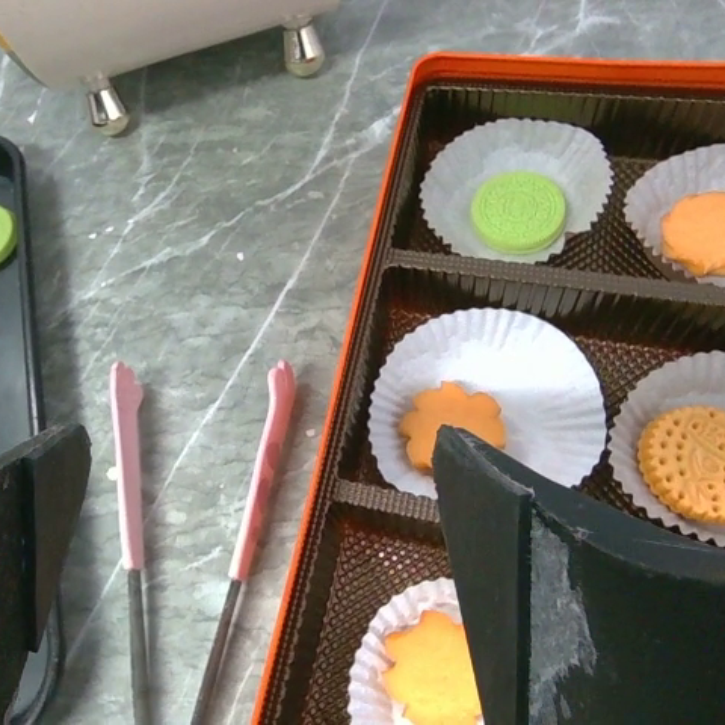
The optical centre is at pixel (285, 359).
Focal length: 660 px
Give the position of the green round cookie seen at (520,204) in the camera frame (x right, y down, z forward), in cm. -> (11.4, -7.5, 31.8)
